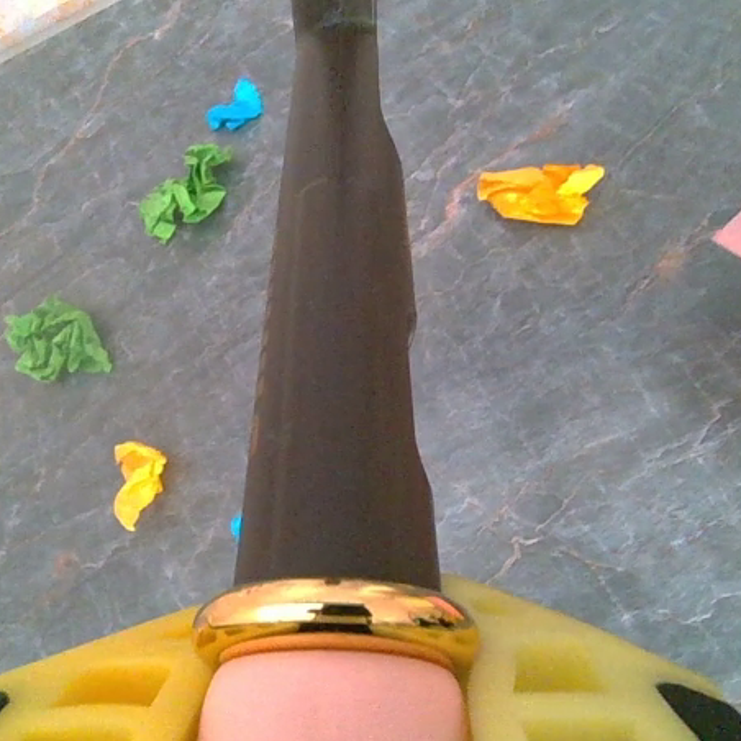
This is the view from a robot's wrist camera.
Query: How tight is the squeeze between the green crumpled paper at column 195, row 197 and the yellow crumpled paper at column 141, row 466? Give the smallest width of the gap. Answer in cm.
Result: 13.3 cm
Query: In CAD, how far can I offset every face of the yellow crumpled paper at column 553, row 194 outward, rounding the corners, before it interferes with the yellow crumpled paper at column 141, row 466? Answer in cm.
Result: 22.5 cm
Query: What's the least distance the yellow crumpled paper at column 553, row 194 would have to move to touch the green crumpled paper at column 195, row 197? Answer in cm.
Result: 16.3 cm
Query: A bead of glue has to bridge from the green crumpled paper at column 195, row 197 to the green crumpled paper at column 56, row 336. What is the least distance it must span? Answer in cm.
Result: 6.6 cm
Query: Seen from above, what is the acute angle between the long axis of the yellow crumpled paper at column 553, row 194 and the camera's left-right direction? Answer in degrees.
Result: 8°
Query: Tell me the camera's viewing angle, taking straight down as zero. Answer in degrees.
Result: 24°
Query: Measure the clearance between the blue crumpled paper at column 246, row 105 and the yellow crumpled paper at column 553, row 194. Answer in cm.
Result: 16.5 cm
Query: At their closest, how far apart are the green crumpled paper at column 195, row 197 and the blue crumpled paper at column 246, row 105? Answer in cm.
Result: 2.3 cm
